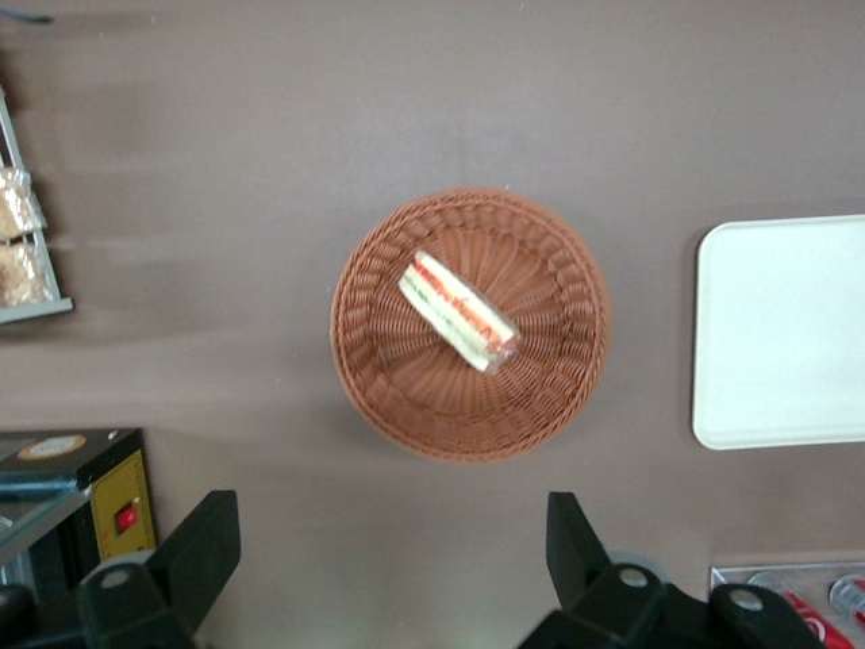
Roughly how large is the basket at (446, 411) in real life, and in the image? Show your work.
Actual size ≈ 29.1 cm
Edge pixels: (331, 325), (608, 325)
Size in the image = 608 − 331 = 277 px
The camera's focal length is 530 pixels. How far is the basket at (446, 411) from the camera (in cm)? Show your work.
Distance from the camera = focal length × actual size ÷ size in the image = 530 × 29.1 ÷ 277 = 55.7 cm
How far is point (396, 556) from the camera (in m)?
0.662
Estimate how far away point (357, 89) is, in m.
0.559
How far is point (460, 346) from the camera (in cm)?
50.0
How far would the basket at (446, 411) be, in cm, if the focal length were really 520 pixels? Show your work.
Distance from the camera = focal length × actual size ÷ size in the image = 520 × 29.1 ÷ 277 = 54.6 cm
